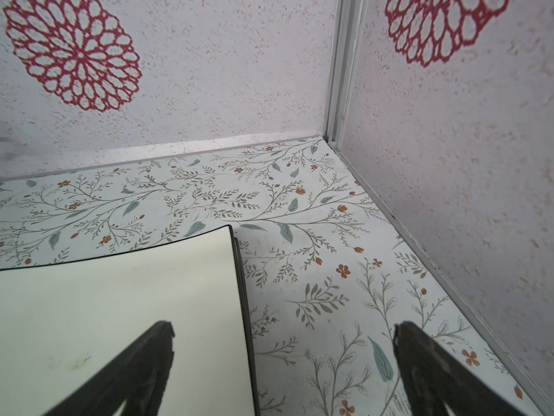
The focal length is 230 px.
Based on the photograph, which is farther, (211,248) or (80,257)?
(80,257)

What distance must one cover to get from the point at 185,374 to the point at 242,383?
4.6cm

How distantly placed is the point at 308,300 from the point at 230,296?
0.089 meters

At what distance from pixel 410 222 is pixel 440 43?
0.237 m

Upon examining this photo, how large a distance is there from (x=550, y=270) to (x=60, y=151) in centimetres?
74.5

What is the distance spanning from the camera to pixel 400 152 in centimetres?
37.4

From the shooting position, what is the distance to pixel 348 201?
0.369m

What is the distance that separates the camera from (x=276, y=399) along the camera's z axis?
19.9cm

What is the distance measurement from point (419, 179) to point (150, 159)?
505 mm

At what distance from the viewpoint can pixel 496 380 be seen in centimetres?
20.1

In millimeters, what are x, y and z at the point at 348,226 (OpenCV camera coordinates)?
(103, 25, 331)

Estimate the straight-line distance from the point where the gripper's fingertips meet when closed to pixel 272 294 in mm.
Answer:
174

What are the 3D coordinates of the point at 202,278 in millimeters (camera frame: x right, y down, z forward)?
(-73, 65, 235)

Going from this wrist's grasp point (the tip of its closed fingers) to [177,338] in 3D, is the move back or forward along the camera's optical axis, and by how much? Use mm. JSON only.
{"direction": "forward", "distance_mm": 112}

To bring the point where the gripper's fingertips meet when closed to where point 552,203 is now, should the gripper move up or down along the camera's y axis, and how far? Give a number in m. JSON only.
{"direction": "up", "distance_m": 0.052}

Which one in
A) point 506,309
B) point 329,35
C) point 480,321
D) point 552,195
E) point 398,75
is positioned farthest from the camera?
point 329,35

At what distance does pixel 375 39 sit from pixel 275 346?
0.456m

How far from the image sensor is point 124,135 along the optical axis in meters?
0.479

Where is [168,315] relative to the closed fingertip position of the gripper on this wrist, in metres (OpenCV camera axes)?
(-0.103, 0.045, 0.125)

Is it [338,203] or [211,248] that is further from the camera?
[338,203]

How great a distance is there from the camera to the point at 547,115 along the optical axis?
0.194m

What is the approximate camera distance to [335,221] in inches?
13.34

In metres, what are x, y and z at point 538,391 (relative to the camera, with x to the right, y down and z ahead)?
(0.253, 0.166, 0.219)

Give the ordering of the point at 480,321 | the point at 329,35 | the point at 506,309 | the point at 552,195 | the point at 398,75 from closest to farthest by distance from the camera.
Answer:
the point at 552,195
the point at 506,309
the point at 480,321
the point at 398,75
the point at 329,35

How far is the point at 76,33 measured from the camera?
370 millimetres

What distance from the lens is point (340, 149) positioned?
559 mm

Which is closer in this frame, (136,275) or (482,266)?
(136,275)
